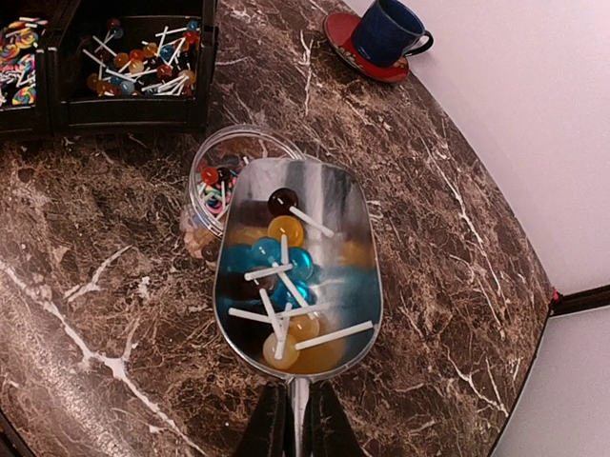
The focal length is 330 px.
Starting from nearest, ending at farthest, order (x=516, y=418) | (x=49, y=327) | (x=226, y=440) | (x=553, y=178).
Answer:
(x=49, y=327) → (x=226, y=440) → (x=516, y=418) → (x=553, y=178)

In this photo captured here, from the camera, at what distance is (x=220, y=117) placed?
12.67 inches

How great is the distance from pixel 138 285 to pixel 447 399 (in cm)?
35.7

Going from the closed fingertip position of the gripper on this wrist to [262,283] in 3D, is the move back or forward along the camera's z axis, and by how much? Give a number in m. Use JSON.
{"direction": "forward", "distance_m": 0.032}

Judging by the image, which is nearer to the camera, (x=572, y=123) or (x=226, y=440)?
(x=226, y=440)

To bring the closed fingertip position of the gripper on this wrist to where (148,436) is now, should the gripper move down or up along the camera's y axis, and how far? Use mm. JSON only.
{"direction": "down", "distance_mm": 112}

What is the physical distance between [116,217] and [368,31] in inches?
16.17

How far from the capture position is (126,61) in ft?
0.792

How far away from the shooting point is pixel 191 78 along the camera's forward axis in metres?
0.244

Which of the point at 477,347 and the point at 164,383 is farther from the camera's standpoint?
the point at 477,347

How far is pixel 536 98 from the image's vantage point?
39.7 cm

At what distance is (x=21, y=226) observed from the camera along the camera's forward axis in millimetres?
210

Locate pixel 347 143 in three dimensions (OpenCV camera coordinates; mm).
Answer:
(62, -103, 381)

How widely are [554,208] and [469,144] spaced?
0.201 m

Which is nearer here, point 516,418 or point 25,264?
point 25,264

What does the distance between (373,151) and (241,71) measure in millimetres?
189

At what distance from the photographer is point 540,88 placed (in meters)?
0.382

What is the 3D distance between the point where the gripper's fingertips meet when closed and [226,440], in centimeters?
19.0

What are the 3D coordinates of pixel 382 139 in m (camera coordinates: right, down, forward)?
(0.114, -0.118, 0.410)

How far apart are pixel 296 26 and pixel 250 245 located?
16.80 inches

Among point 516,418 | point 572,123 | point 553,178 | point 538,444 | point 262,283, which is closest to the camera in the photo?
point 262,283

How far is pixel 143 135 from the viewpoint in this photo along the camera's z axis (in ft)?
0.922

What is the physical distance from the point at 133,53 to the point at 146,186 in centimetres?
12.5

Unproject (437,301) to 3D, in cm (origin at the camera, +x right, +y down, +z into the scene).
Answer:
(17.0, 8.7, 36.2)

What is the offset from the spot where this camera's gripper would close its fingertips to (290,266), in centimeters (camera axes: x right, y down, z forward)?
(-0.3, -3.7, 3.9)

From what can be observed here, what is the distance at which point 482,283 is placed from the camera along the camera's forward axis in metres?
0.409

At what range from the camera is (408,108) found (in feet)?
1.514
